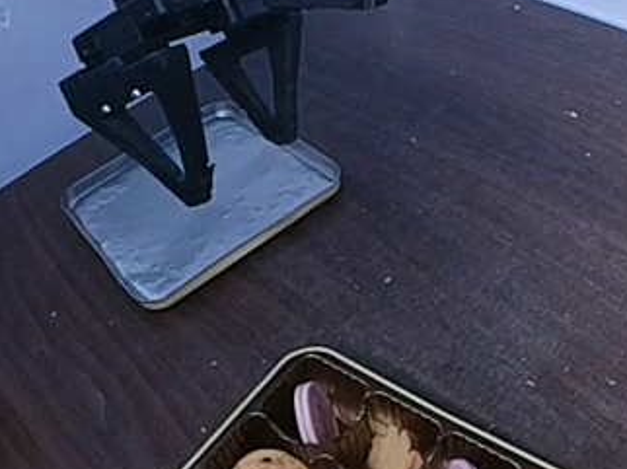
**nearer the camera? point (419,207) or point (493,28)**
Point (419,207).

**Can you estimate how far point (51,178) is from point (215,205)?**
19.0 centimetres.

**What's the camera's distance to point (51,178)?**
59.7 centimetres.

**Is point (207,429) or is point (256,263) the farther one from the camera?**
Point (256,263).

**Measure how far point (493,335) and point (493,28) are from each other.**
39.5 centimetres.

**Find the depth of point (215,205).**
52.2 centimetres.

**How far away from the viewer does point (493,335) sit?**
39.0 centimetres.

